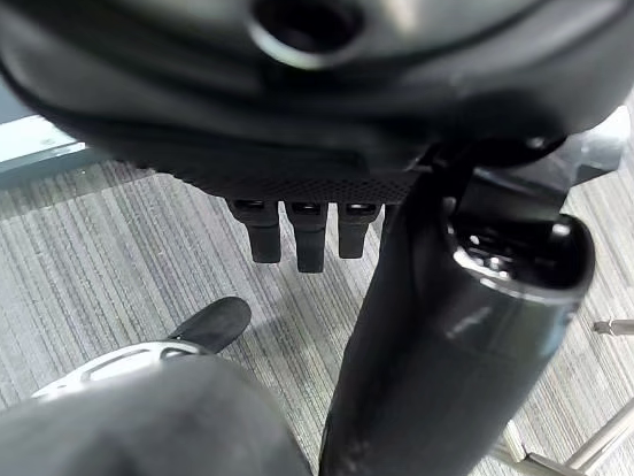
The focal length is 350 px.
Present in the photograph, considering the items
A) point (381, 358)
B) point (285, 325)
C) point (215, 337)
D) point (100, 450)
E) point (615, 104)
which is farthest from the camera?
point (285, 325)

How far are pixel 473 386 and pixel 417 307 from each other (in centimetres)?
2.0

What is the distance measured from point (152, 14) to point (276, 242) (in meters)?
0.154

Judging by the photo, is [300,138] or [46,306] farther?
[46,306]

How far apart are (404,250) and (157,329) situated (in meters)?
0.579

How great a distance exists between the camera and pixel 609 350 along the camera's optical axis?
70.4 cm

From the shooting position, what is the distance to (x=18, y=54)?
6.8 cm

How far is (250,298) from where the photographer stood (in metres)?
0.604

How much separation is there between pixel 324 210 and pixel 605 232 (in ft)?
2.959

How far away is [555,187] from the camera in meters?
0.066

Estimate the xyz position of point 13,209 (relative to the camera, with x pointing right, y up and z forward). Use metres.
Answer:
(-0.459, 0.040, 0.578)

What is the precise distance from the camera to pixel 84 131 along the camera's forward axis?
75mm

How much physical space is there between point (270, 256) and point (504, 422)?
0.571 ft

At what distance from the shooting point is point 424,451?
0.265ft

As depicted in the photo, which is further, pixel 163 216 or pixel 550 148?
pixel 163 216

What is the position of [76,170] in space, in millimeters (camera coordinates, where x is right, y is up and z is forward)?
(-381, 105, 605)

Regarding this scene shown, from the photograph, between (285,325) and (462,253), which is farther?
(285,325)

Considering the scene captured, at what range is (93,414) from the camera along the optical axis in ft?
0.568

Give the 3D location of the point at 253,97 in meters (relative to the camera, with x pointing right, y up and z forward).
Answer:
(-0.011, 0.024, 0.063)

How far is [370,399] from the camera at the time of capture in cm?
8.8

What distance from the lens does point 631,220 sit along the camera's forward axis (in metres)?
0.790

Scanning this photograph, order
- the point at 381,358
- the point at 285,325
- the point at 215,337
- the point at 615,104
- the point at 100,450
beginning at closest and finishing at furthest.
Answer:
the point at 615,104, the point at 381,358, the point at 100,450, the point at 215,337, the point at 285,325

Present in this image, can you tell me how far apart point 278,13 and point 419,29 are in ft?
0.073
